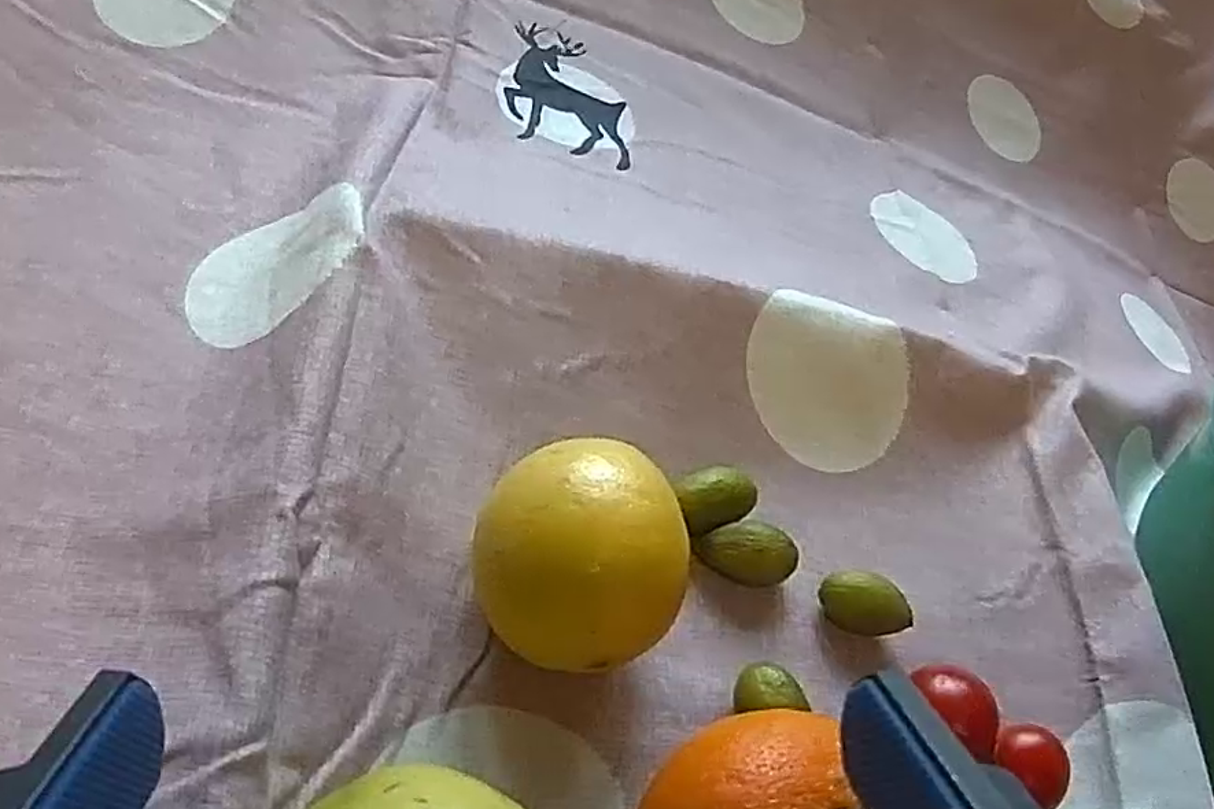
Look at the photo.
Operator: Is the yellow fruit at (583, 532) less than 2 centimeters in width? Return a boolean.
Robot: false
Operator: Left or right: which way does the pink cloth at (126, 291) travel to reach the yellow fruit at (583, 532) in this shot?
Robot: right
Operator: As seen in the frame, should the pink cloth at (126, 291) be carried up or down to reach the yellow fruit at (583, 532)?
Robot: down
